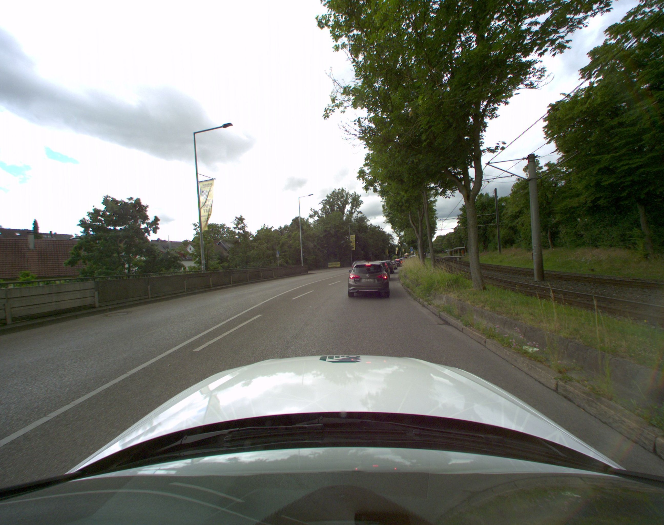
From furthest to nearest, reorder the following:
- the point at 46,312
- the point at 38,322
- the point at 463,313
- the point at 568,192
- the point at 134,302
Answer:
1. the point at 568,192
2. the point at 134,302
3. the point at 46,312
4. the point at 38,322
5. the point at 463,313

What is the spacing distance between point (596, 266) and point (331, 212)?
204 ft

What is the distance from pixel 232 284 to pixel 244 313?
32.8 feet

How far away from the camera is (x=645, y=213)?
1512 cm

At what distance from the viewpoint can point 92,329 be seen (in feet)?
20.2

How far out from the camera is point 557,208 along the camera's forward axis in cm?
2318

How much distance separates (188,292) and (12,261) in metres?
36.3

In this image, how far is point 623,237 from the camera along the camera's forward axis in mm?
17874

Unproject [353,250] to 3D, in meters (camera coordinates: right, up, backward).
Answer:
(4.68, 2.83, -67.23)

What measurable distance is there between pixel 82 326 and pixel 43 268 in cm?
3947

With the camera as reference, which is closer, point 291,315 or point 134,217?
point 291,315

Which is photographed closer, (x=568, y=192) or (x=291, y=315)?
(x=291, y=315)

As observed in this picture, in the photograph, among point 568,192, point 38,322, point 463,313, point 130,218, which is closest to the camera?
point 463,313

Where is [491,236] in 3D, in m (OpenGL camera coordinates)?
(30.01, 4.70, -48.11)

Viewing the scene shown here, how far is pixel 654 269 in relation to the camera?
507 inches

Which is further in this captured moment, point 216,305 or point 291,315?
point 216,305

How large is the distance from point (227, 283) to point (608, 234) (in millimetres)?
28851

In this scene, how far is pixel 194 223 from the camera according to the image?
2454cm

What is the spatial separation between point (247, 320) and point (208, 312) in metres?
2.08

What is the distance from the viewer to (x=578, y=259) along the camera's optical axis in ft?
62.7

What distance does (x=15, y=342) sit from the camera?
515cm

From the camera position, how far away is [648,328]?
13.5 ft

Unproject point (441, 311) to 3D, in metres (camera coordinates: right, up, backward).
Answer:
(2.80, -1.35, -6.68)
